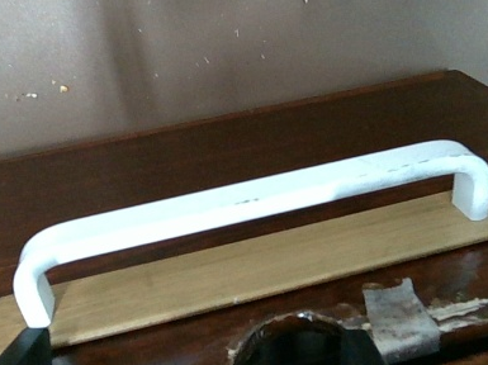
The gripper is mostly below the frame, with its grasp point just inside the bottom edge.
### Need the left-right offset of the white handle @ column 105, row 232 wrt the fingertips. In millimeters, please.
It's 26 millimeters left.

